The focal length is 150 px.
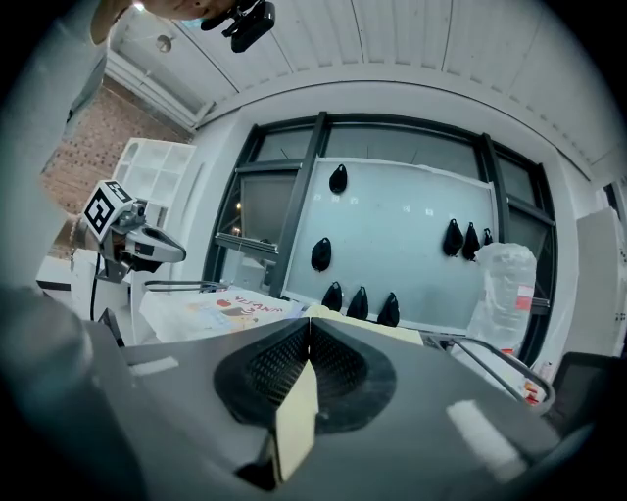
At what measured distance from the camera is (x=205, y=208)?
130.9 cm

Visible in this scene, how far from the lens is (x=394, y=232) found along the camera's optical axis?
0.976m

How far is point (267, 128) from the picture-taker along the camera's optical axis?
61.20 inches

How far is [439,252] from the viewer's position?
851 mm

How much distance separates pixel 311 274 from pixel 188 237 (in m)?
1.233

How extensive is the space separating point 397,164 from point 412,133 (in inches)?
20.55

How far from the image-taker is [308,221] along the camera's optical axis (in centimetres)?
120.2

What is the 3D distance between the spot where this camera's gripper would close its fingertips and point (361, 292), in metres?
0.976

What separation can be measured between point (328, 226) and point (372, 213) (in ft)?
1.143

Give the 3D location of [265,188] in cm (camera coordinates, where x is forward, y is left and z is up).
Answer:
(151.0, 47.7, 60.7)

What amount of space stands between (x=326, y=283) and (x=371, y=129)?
5.058 feet

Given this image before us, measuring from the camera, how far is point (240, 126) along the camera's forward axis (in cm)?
138.2

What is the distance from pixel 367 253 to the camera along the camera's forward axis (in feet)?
3.336

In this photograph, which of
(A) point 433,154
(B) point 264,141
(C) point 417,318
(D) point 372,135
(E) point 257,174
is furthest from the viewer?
(B) point 264,141

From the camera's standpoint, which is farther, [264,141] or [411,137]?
[264,141]

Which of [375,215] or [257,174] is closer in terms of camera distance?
[375,215]

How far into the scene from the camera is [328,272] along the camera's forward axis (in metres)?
1.089

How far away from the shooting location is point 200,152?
146.3 cm

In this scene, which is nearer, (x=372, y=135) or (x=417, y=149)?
(x=417, y=149)

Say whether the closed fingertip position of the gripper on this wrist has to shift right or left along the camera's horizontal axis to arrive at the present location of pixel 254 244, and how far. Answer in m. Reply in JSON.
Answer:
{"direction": "left", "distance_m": 0.491}

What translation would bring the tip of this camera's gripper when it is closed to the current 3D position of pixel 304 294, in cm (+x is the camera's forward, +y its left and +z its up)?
(101.8, 4.0, -33.7)

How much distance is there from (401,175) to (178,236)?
219.3 cm

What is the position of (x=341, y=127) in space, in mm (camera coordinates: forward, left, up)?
(1313, -332, 1239)

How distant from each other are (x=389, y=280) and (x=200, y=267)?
1.774 m

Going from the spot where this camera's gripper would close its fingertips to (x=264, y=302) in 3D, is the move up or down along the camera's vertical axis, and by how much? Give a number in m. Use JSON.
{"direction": "down", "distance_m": 0.195}

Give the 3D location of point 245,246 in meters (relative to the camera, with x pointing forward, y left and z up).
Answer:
(1.300, 0.596, -0.016)

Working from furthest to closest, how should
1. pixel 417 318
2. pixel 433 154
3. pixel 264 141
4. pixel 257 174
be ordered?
pixel 264 141
pixel 257 174
pixel 433 154
pixel 417 318
